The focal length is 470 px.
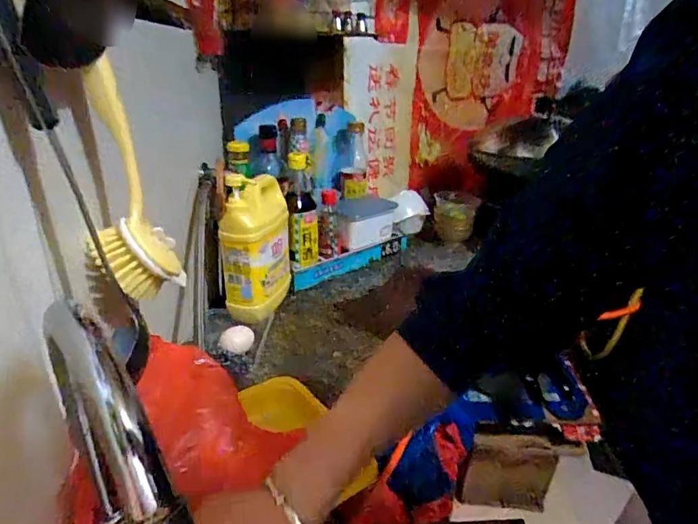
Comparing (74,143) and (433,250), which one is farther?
(433,250)

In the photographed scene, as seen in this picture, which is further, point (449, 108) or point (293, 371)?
point (449, 108)

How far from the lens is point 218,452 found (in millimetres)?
456

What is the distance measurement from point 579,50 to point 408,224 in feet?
3.515

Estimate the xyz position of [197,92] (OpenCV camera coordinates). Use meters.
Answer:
(-0.279, -0.312, 0.862)

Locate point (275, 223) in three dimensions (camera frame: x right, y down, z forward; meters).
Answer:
(-0.119, -0.062, 0.760)

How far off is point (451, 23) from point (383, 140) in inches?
13.47

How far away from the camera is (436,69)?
4.011 ft

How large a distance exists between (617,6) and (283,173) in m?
1.506

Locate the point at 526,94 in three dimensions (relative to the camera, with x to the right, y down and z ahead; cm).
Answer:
(57.3, -54.0, 151.7)

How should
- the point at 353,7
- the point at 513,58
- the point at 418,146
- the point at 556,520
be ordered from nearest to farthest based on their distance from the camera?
the point at 556,520
the point at 353,7
the point at 418,146
the point at 513,58

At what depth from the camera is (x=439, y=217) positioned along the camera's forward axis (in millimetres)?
1107

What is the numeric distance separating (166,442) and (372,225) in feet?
2.174

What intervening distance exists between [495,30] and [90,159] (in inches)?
49.20

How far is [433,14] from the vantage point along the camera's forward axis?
1147 millimetres

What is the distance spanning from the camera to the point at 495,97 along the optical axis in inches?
56.63

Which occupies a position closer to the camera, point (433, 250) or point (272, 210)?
point (272, 210)

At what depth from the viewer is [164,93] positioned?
816mm

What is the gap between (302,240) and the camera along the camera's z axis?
880 mm

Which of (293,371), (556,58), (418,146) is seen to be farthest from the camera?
(556,58)

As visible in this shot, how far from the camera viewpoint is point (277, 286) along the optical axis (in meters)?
0.779

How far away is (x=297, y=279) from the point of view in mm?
894
